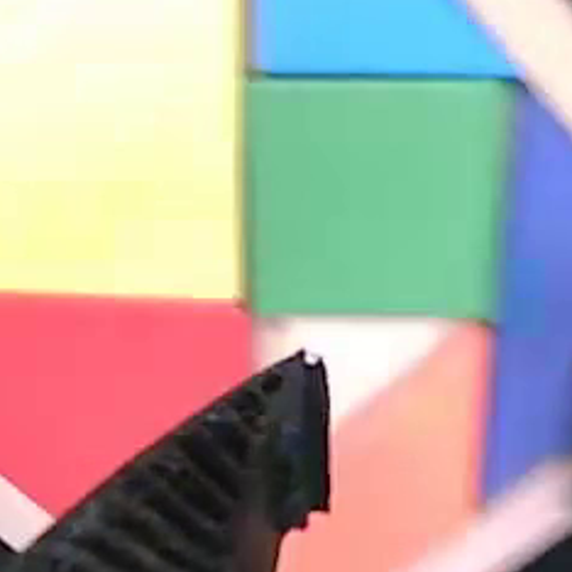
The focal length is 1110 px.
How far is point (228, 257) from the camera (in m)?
0.161
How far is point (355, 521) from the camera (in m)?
0.174
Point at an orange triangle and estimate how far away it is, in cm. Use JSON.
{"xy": [404, 492], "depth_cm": 17.2}
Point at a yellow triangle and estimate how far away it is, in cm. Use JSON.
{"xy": [59, 160], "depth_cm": 15.5}
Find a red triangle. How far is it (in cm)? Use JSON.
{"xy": [13, 385], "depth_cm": 16.9}
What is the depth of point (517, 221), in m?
0.154
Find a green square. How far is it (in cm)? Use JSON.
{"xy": [372, 201], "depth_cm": 15.3}
